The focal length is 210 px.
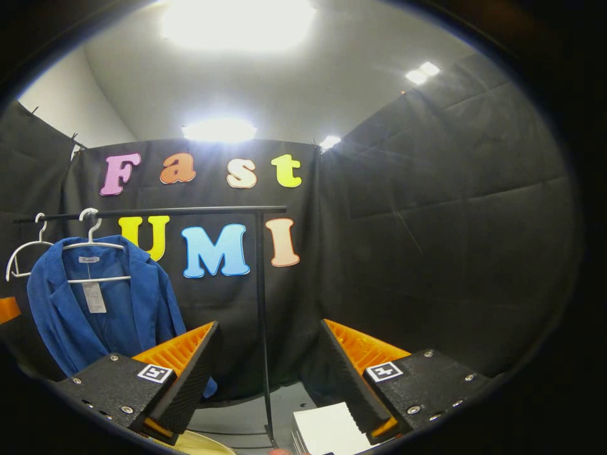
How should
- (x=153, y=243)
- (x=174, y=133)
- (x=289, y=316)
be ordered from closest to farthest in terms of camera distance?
(x=153, y=243), (x=289, y=316), (x=174, y=133)

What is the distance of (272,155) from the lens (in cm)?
133.1

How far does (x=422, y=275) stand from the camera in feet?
1.999

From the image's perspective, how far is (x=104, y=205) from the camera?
2.642ft

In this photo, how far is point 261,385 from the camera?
93.6 cm

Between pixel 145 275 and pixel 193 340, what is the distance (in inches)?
15.86

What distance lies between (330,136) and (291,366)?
12.739 ft

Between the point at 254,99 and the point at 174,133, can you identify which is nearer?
the point at 254,99

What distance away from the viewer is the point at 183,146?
1.108 metres

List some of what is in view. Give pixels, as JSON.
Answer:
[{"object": "jacket", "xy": [102, 309]}]

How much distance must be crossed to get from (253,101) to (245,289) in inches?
109.23

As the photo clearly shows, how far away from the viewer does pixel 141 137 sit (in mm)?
2383

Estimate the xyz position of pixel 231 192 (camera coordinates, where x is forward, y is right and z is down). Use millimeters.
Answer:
(1168, -434, -246)

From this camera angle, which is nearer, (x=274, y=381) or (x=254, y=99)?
(x=274, y=381)

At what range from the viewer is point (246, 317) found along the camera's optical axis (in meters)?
0.989

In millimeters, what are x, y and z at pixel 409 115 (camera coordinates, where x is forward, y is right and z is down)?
(631, 462, -515)

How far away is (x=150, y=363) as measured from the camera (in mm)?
61

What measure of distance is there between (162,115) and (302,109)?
7.140 feet
